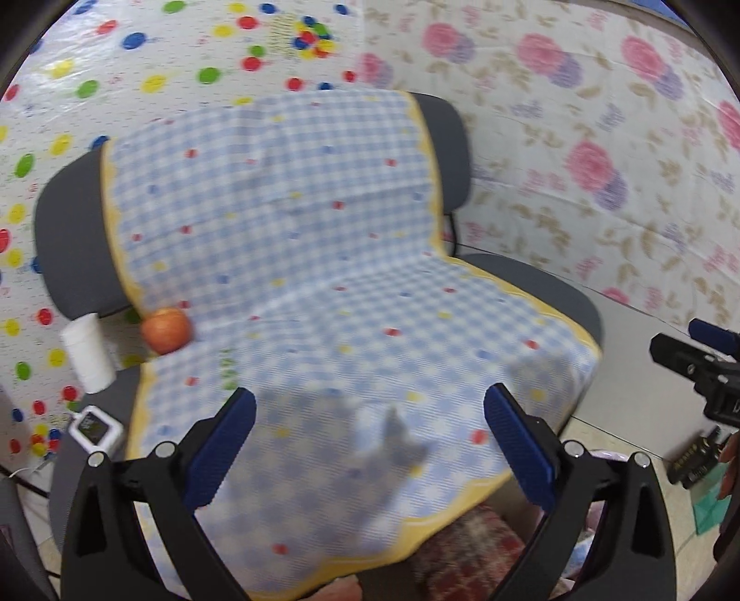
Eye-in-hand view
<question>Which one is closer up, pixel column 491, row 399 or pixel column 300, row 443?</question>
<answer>pixel column 491, row 399</answer>
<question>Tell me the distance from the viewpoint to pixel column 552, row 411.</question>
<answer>252 millimetres</answer>
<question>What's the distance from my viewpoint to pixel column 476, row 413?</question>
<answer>242 millimetres</answer>
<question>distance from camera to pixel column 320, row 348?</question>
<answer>334 millimetres</answer>
